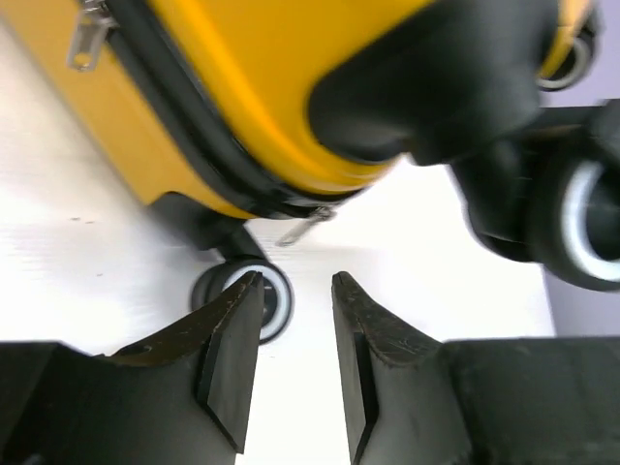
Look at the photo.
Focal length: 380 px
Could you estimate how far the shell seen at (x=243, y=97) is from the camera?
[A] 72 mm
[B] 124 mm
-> [B] 124 mm
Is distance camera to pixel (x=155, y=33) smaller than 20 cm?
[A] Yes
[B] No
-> [A] Yes
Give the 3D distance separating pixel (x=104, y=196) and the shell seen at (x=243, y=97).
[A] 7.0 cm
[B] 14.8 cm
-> [B] 14.8 cm
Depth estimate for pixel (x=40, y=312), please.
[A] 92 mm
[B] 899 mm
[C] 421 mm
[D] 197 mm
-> [D] 197 mm
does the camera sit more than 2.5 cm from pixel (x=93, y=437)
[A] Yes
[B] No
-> [A] Yes
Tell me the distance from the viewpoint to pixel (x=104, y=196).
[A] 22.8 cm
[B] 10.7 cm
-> [A] 22.8 cm
